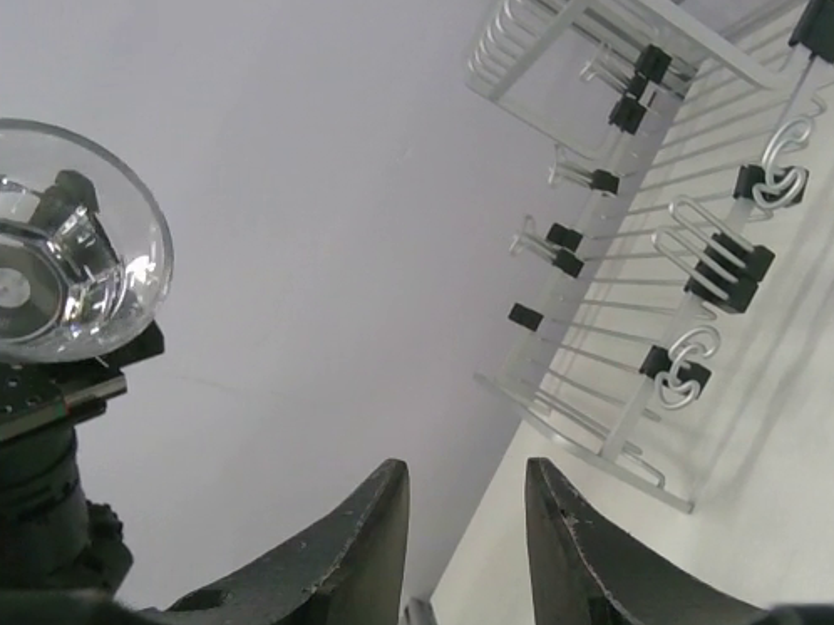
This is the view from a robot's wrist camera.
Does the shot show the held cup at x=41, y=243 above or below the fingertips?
Above
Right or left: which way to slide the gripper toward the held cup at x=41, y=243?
left
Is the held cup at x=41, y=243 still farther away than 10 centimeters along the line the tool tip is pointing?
No
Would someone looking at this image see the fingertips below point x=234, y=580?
No
